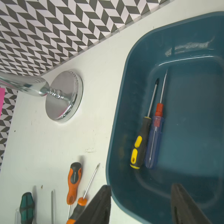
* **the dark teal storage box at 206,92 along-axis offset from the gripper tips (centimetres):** 12.9
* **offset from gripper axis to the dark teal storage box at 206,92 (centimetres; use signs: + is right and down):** 11.2, -3.1
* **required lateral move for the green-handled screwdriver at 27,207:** left
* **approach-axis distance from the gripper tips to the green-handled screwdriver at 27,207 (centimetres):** 12.8
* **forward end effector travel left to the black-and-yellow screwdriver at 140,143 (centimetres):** 10.3
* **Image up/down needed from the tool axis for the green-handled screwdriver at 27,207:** down
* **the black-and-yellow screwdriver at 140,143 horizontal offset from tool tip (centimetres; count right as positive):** 1.0
